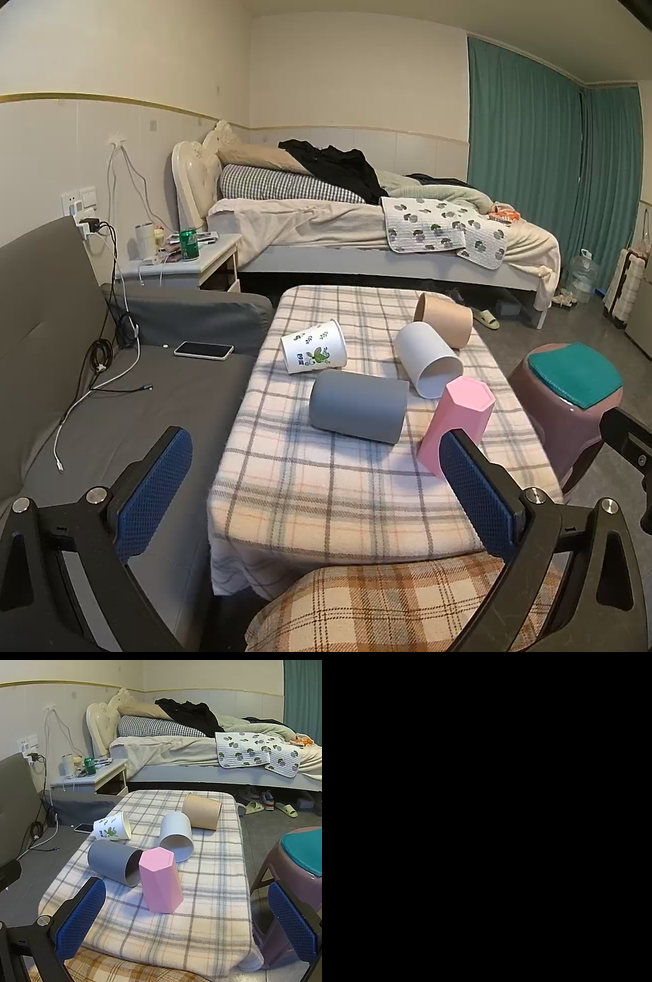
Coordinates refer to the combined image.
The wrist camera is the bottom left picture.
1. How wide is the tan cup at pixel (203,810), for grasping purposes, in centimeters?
9.0 cm
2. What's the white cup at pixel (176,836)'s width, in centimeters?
6.5 cm
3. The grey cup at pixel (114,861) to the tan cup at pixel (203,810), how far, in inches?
9.3 in
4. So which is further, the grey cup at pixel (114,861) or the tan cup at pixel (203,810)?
the tan cup
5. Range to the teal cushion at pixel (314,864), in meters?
0.425 m
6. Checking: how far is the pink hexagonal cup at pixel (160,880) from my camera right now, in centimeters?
25.8 cm
